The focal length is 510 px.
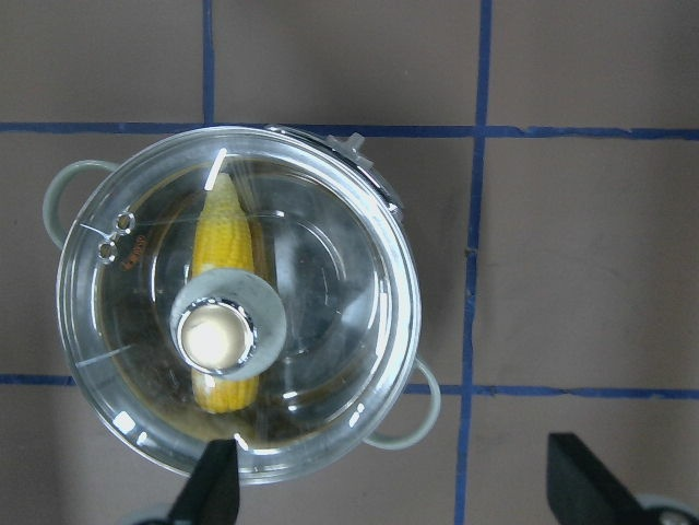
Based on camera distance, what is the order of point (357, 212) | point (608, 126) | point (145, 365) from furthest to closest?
point (608, 126)
point (145, 365)
point (357, 212)

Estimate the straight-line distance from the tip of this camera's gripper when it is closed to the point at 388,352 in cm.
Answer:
19.0

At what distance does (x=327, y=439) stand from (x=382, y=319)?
0.091 m

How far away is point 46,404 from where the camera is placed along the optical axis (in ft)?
1.618

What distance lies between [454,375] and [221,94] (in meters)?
0.333

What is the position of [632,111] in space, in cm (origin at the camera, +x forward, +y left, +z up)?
(44.2, -24.6, 13.2)

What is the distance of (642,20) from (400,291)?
0.328 metres

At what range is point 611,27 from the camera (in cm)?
43.5

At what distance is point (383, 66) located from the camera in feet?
1.457

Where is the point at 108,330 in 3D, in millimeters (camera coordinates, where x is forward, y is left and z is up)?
(363, 174, -49)

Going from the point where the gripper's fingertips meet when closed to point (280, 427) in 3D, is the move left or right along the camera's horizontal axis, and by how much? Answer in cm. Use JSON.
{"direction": "left", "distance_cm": 6.5}

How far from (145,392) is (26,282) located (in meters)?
0.205

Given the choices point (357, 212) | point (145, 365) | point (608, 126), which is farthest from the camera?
point (608, 126)

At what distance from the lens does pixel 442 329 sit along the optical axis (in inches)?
18.59

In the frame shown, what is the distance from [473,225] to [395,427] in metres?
0.204

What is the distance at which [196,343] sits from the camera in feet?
0.915

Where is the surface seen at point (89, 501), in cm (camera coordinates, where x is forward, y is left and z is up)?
(50.5, 26.3, -23.9)

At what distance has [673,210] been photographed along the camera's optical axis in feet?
1.484

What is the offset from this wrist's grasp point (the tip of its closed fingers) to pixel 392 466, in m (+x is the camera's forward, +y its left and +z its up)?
(0.331, -0.028, -0.139)

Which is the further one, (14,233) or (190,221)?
(14,233)

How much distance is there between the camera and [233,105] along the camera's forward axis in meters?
0.452

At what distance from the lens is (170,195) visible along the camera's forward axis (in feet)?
1.190

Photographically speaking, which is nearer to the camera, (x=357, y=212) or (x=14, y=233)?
(x=357, y=212)

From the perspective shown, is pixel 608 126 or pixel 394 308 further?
pixel 608 126

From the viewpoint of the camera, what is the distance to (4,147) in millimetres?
463

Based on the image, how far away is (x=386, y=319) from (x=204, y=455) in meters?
0.228

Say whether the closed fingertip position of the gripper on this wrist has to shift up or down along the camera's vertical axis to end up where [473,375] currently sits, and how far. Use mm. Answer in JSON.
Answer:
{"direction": "down", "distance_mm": 48}
